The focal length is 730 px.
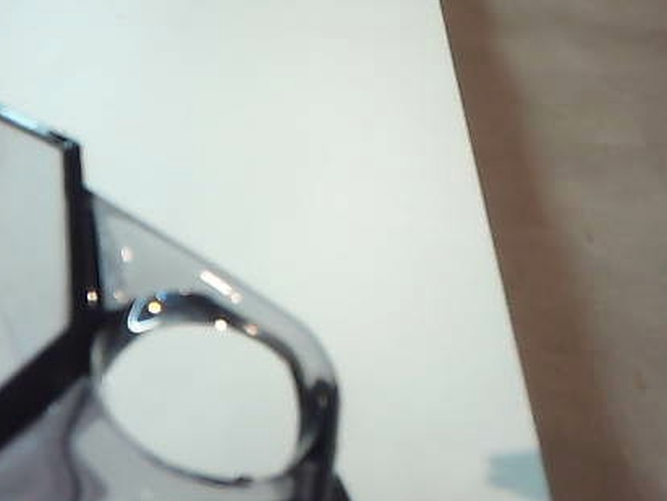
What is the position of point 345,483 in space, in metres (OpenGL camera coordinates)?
(0.003, -0.055, -0.178)

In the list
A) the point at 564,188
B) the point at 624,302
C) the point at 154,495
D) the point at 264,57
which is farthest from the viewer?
the point at 564,188

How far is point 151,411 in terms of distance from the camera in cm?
18.9

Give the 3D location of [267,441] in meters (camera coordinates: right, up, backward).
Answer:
(-0.016, -0.047, -0.187)

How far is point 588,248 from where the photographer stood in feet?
4.312

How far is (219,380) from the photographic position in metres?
0.198

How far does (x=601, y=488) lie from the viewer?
979mm

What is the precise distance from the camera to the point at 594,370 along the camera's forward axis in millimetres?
1118

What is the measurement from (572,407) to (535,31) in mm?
1181

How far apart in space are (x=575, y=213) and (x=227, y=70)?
3.902 feet

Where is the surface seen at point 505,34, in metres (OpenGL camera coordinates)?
(0.451, 0.564, -1.883)

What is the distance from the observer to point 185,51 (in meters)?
0.316

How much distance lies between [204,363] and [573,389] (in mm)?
983

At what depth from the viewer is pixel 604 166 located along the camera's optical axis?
149.9cm

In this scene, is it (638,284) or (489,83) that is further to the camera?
(489,83)

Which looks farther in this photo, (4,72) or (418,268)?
(4,72)

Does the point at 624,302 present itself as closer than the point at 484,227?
No

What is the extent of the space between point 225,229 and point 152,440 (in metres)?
0.077

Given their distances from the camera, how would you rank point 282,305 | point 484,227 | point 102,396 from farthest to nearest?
point 484,227, point 282,305, point 102,396

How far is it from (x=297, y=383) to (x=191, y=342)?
0.103 feet

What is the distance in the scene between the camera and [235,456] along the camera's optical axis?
0.597 ft

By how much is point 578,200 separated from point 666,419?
485 mm

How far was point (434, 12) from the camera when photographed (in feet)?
1.188
